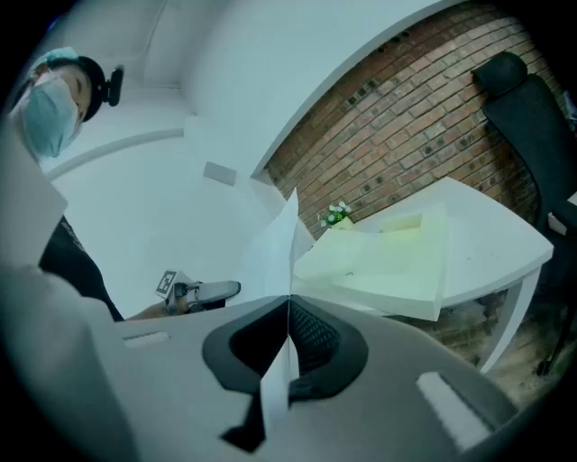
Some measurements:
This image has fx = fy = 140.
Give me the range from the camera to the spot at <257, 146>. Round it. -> 75 cm
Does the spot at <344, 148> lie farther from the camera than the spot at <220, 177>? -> no
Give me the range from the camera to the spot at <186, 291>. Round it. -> 20 cm
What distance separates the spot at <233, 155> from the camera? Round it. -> 88 cm
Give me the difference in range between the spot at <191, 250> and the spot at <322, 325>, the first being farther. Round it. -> 54 cm
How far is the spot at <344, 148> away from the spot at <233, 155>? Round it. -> 76 cm
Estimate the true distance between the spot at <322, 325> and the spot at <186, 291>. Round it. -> 26 cm
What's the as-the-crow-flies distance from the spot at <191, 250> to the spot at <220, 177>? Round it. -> 53 cm
